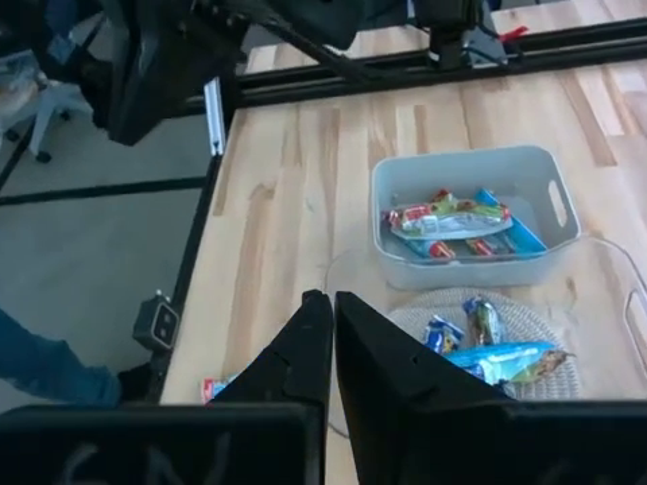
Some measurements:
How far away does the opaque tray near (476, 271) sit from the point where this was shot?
Estimated at 464 millimeters.
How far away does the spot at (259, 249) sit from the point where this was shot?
Estimated at 578 millimeters.
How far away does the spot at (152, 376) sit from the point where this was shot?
Estimated at 498 millimeters.
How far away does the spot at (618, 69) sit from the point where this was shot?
Estimated at 659 millimeters.
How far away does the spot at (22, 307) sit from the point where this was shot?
Estimated at 1653 millimeters.
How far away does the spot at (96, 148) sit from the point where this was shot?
Estimated at 2168 millimeters.
